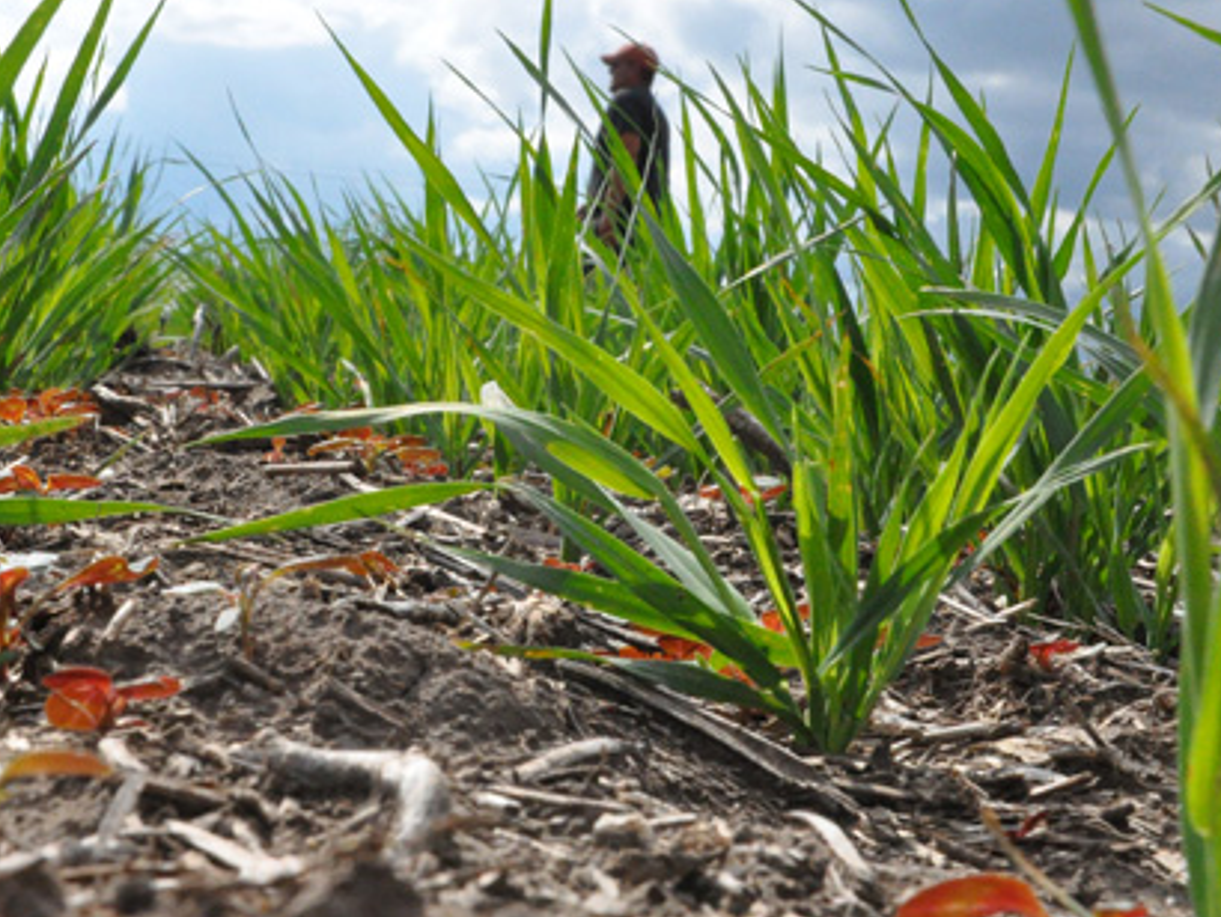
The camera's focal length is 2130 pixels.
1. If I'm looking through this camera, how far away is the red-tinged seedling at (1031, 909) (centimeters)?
36.8 cm
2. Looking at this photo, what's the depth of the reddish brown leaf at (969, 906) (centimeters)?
37.2 cm
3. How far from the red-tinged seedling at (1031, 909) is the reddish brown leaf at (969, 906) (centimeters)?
1.0 cm
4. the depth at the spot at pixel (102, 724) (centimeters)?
45.9 cm
